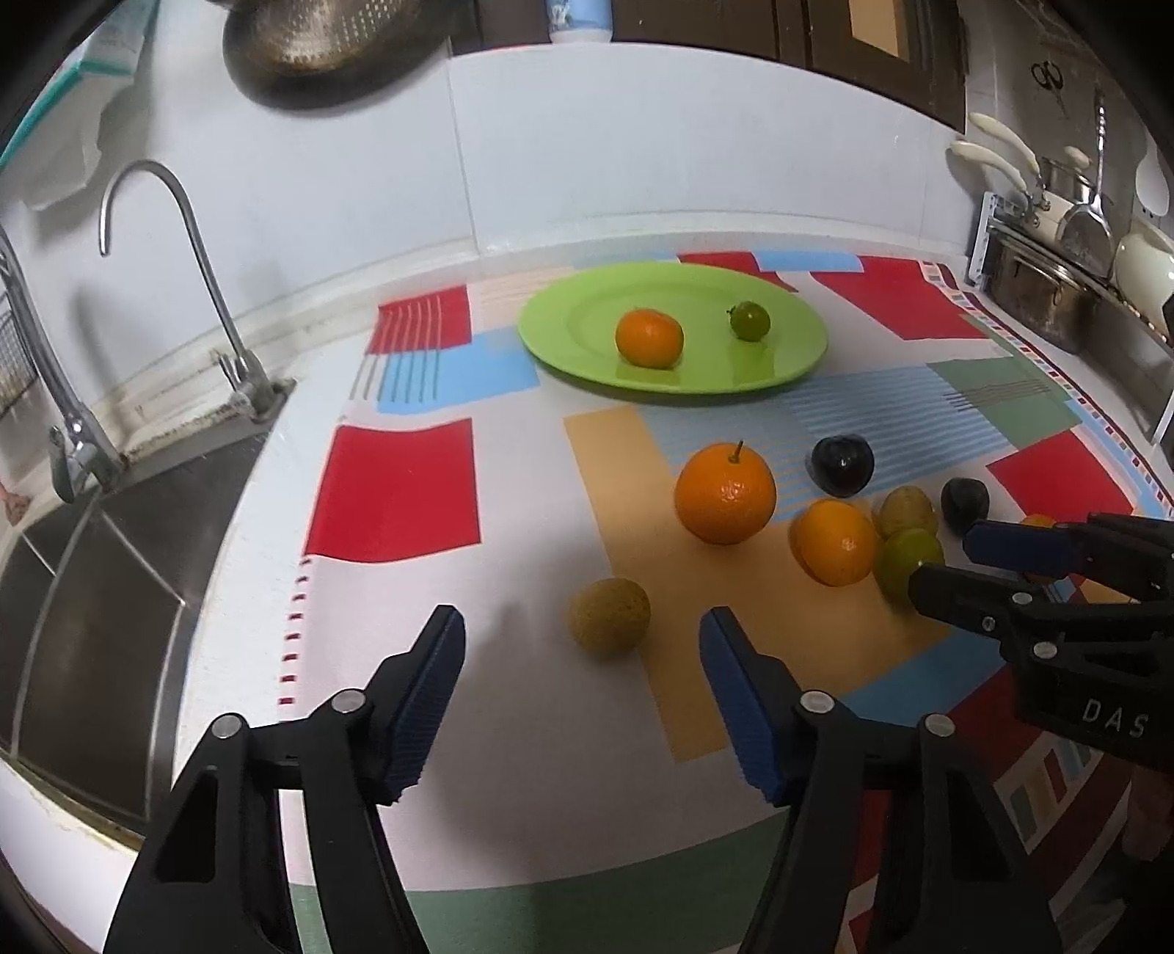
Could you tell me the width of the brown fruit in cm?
The width of the brown fruit is 2.8cm.
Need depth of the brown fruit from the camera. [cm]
The z-distance from the camera to the brown fruit is 13.8cm.
